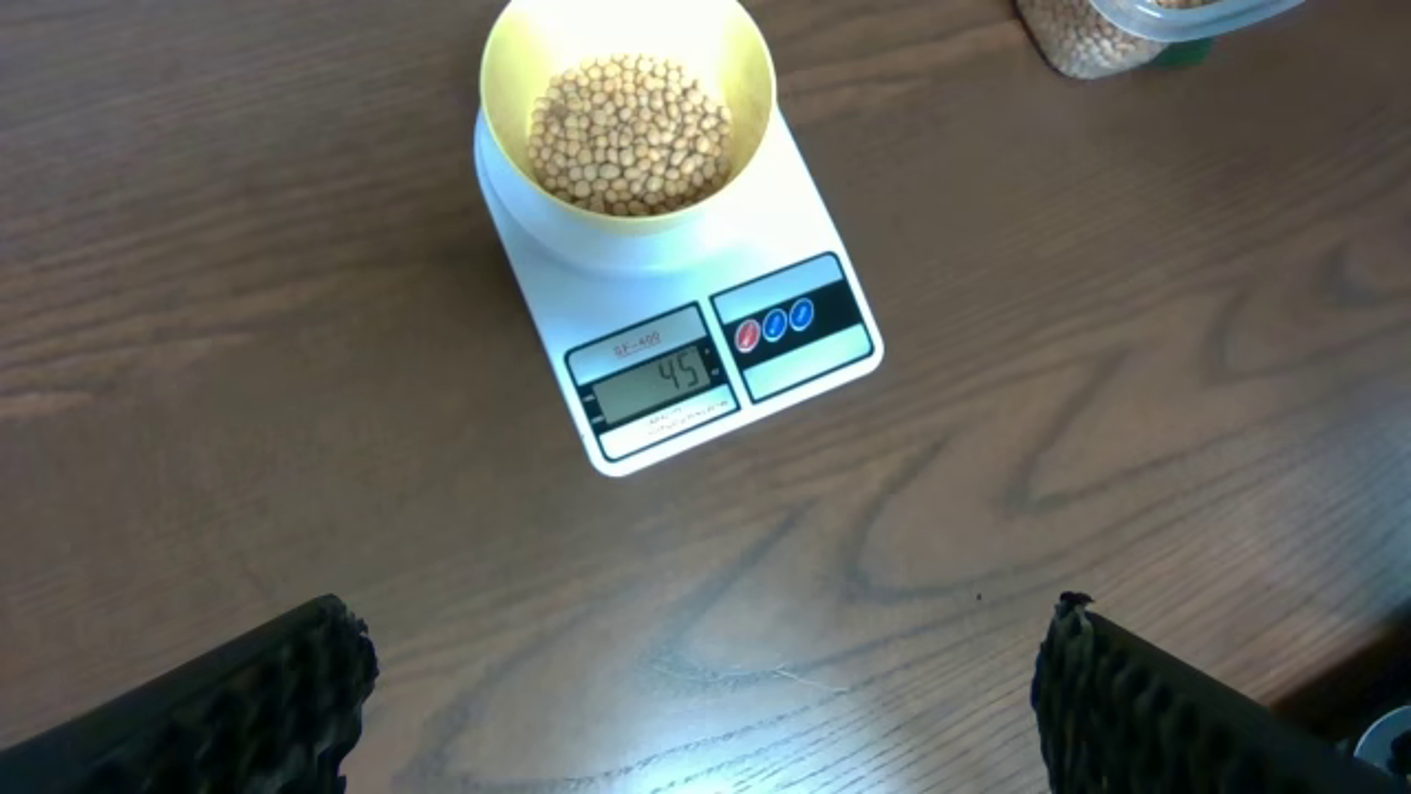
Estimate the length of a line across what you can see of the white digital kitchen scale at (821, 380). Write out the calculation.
Real size: about 14.9 cm
Opposite edges: (528, 305), (815, 189)
Size in the image = sqrt((815 - 528)^2 + (305 - 189)^2) = 310 px
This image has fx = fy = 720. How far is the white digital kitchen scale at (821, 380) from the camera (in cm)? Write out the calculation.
Distance = focal length * real size / size in the image = 720 * 14.9 / 310 = 34.6 cm
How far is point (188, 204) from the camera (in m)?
0.34
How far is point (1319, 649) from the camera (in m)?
0.36
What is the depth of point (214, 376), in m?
0.33
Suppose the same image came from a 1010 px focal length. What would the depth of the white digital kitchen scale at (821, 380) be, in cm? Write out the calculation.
Distance = focal length * real size / size in the image = 1010 * 14.9 / 310 = 48.5 cm
